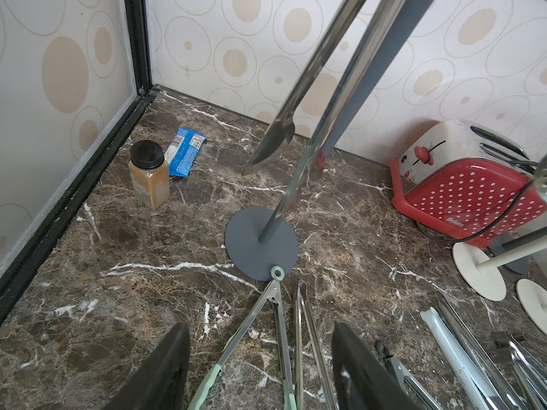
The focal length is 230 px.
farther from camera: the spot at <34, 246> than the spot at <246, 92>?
no
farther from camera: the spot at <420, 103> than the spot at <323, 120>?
yes
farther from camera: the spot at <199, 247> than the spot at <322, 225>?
no
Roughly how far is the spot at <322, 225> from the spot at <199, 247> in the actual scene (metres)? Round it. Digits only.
0.25
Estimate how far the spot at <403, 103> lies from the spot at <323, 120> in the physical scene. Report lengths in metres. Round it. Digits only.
0.51
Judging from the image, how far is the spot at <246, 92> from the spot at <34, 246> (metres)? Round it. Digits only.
0.52
